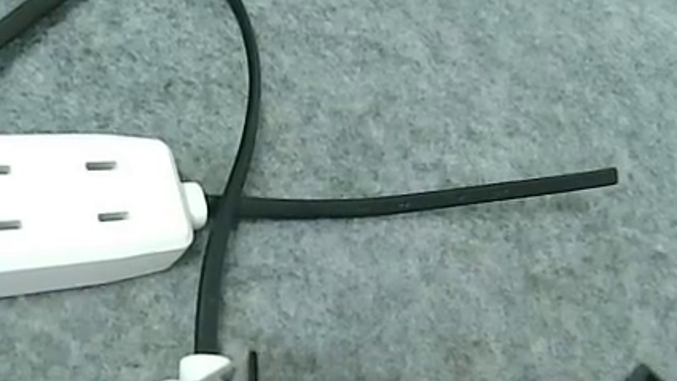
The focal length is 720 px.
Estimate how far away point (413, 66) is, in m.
0.233
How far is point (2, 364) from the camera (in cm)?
15.2
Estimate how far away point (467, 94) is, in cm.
23.9
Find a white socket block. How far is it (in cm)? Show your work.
Pixel: (39, 212)
Endpoints: (61, 135), (80, 285)
Apparent span = sqrt((80 - 61)**2 + (285 - 135)**2) = 151 px
Actual span ~ 3.2 cm
Distance from the camera = focal length * actual span / apparent span = 720 * 3.2 / 151 = 15.3 cm
